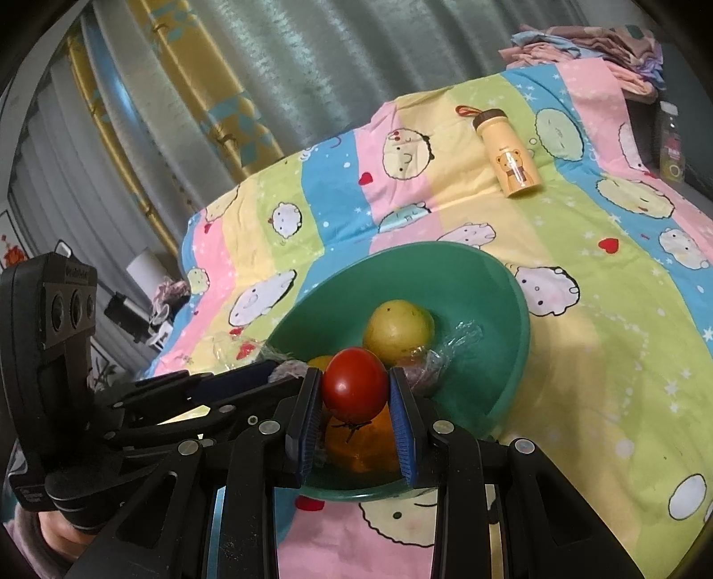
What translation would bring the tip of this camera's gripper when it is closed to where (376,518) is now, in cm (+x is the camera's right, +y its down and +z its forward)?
(1.4, 10.7, 1.4)

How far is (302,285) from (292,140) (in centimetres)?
65.9

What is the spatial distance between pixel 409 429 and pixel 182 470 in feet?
0.227

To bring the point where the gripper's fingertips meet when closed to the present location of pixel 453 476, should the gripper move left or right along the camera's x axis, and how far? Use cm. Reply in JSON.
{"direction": "right", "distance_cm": 2.4}

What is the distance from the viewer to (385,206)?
474 millimetres

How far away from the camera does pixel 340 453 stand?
0.150 meters

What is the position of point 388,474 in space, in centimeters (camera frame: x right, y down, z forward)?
(2.0, 9.9, 13.8)

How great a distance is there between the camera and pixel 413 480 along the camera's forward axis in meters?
0.065

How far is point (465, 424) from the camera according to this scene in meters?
0.166

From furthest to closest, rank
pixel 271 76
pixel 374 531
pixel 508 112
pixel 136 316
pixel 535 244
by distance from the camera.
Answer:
pixel 136 316, pixel 271 76, pixel 508 112, pixel 535 244, pixel 374 531

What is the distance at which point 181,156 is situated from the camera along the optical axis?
2.738 ft

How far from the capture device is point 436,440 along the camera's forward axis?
0.236ft

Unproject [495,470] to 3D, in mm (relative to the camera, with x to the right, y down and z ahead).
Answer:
(40, 47, 60)

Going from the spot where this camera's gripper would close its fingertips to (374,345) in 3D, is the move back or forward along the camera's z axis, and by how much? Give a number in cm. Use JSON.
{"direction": "forward", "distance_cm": 8.9}

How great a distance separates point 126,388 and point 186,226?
1.098 metres

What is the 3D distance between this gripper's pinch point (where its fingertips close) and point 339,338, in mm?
132

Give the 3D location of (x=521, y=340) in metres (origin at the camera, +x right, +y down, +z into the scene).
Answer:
(0.078, 0.017, 0.112)

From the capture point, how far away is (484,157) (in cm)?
37.8

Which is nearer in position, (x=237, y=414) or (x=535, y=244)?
(x=237, y=414)

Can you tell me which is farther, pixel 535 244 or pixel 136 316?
pixel 136 316

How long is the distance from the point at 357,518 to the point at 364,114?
0.979 metres

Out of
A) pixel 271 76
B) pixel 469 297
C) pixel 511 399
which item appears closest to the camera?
pixel 511 399

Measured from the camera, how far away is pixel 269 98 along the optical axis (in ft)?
2.328

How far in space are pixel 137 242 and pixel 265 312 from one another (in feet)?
4.028

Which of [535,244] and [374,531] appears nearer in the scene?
[374,531]

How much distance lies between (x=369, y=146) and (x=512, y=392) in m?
0.481

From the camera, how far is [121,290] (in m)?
1.260
